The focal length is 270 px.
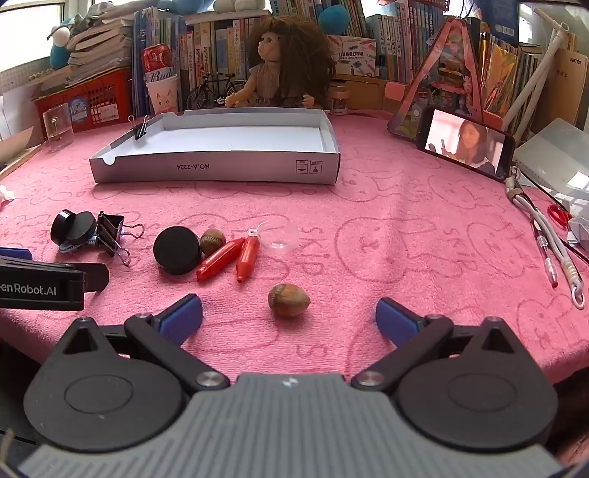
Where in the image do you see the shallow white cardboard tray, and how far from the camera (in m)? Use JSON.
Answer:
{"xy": [217, 167], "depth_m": 0.270}

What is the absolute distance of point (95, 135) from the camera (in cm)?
49.7

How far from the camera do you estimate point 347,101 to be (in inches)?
22.22

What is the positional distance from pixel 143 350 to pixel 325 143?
351 millimetres

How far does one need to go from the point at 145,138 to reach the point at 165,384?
0.448 metres

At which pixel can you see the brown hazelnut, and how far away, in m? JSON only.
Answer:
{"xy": [289, 300], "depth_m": 0.146}

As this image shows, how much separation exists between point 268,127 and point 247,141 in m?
0.078

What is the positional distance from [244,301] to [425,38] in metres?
0.717

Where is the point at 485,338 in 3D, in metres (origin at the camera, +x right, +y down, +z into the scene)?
(0.060, 0.032, 0.064)

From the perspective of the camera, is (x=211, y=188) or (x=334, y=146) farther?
(x=334, y=146)

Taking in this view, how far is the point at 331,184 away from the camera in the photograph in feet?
0.921

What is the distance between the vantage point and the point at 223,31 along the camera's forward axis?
516 millimetres

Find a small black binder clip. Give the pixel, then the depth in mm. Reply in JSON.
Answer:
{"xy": [140, 126], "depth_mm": 371}

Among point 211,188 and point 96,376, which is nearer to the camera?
point 96,376

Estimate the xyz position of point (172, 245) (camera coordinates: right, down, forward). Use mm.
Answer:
(-81, 8, 176)

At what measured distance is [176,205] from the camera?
244 millimetres

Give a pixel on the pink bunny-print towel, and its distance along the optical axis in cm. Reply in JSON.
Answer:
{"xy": [404, 238], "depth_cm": 21.4}

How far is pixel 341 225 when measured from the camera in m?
0.227

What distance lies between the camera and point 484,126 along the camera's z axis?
33.0 centimetres

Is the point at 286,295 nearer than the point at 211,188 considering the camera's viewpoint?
Yes

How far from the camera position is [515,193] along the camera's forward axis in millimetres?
277
